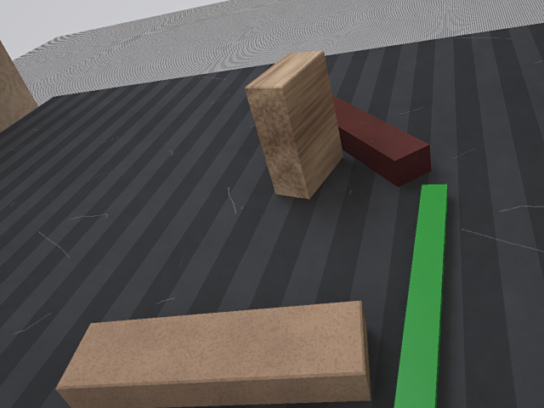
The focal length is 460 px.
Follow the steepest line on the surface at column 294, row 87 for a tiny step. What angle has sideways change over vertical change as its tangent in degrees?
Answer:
0
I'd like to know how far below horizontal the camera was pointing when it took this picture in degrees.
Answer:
34
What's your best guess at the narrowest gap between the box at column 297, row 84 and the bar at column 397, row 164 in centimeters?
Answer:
0.5
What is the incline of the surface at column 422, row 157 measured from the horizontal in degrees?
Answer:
90
